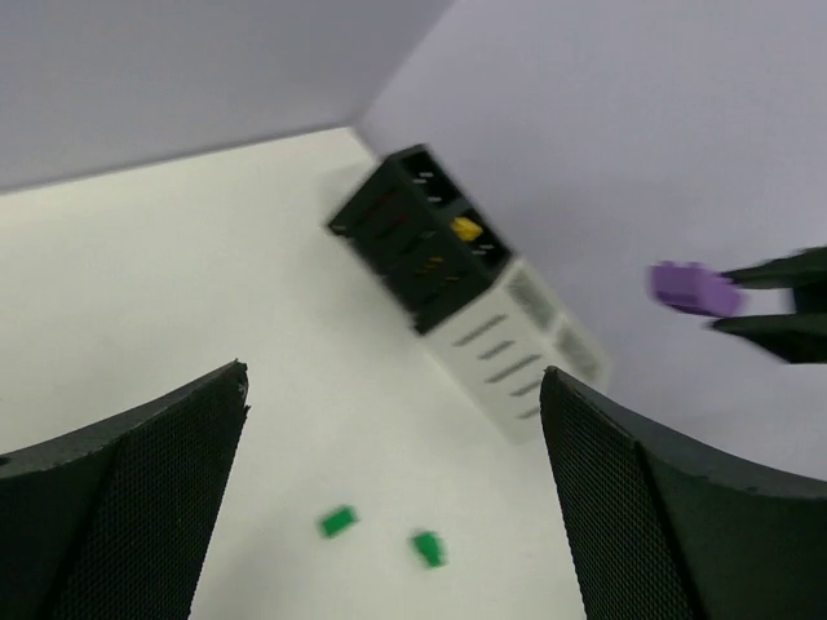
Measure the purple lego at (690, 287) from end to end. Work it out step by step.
Physical span ≈ 5.7 cm
Opposite edges: (650, 282), (743, 295)
Apparent span = √((743 − 650)² + (295 − 282)²) = 94 px
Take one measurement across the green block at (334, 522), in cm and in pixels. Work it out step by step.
Physical span ≈ 3.3 cm
Opposite edges: (322, 531), (353, 510)
Apparent span = √((353 − 322)² + (531 − 510)²) = 37 px
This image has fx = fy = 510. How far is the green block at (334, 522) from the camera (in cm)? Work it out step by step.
Distance = focal length × physical span / apparent span = 510 × 3.3 / 37 = 45.5 cm
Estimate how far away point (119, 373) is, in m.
0.385
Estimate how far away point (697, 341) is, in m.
0.752
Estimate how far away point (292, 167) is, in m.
0.659
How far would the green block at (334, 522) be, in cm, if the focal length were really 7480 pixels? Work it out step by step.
Distance = focal length × physical span / apparent span = 7480 × 3.3 / 37 = 667.1 cm
